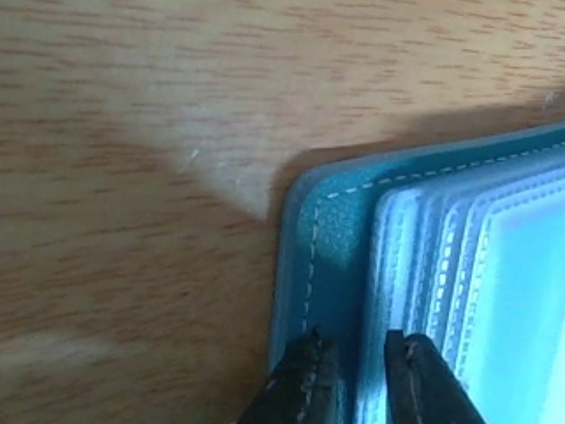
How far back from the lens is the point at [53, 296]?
7.6 centimeters.
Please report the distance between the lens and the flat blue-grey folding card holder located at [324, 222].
The depth is 8.9 centimeters.
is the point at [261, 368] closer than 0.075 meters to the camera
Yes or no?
No.
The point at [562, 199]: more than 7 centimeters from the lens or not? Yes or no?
Yes.
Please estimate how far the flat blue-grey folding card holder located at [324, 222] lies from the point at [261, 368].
They're about 2.3 centimeters apart.
